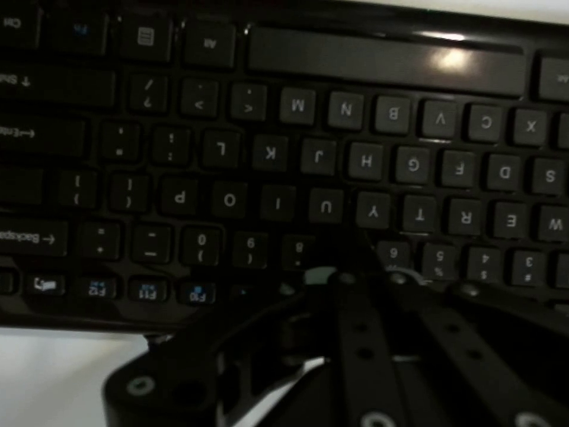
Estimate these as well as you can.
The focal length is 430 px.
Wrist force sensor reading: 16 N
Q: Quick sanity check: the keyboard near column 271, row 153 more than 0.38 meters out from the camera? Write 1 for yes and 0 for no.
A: 0
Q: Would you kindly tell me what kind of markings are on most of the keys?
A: Light-coloured letters, numbers and symbols
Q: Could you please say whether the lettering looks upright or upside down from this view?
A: Upside down
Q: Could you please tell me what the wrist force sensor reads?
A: 16 N
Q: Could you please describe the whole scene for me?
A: A black computer keyboard lies on a pale surface and appears upside down from the camera's viewpoint. Dark mechanical parts, probably the gripper, reach in from the bottom of the photo and cover some of the keys. The lighting is dim, with a bright reflection on the space bar.
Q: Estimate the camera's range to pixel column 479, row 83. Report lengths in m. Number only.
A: 0.175
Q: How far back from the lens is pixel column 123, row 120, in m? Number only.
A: 0.162
